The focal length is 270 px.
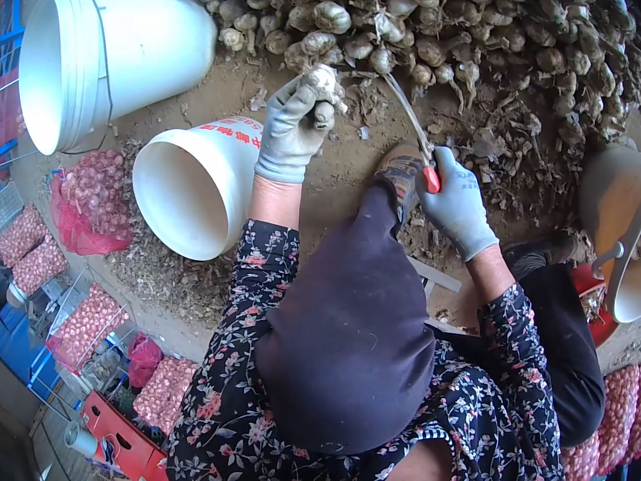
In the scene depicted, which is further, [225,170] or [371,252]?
[225,170]

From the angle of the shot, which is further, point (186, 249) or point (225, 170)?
point (186, 249)

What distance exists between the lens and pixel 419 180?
1.037 ft

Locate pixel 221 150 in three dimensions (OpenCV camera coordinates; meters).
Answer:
(-0.157, -0.146, 0.388)

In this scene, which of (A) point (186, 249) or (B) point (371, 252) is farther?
(A) point (186, 249)

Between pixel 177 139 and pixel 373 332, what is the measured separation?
0.392 m

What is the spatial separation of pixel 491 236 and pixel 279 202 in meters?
0.274

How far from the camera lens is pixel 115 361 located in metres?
2.949

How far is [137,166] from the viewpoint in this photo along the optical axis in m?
0.397

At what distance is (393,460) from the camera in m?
0.117

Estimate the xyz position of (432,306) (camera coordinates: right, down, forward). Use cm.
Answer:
(31.9, 18.3, 68.9)

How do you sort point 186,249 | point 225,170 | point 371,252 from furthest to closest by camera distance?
1. point 186,249
2. point 225,170
3. point 371,252

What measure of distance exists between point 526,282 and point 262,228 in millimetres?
556

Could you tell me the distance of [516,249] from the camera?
48.9 cm

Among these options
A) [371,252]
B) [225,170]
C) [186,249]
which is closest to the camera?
[371,252]

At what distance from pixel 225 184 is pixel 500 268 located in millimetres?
400

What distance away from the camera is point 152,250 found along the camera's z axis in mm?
882

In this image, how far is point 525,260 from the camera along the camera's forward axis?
45.0 centimetres

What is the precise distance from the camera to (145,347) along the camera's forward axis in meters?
1.760

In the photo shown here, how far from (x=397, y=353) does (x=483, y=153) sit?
1.467 feet

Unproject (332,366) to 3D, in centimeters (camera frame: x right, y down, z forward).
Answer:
(0.7, 6.6, 12.8)

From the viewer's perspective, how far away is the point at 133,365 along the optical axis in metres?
1.810

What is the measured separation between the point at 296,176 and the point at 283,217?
0.182ft
